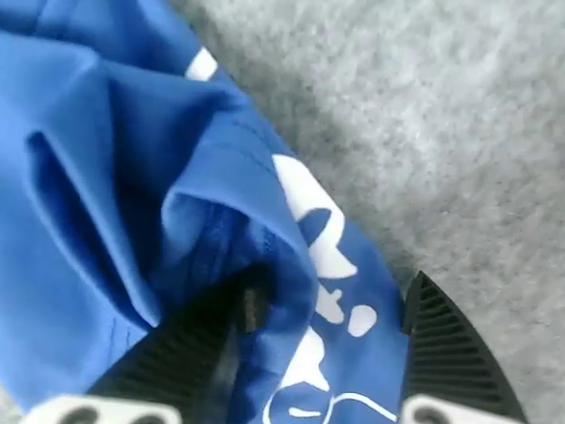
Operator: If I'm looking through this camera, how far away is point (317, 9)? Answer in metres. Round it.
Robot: 0.09 m from the camera.
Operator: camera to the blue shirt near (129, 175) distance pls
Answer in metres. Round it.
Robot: 0.10 m, roughly.
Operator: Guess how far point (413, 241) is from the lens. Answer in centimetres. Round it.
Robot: 12 cm or so.
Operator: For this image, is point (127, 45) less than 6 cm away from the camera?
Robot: nope
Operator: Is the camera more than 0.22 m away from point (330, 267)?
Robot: nope
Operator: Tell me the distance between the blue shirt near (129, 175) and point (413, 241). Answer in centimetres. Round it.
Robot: About 8 cm.
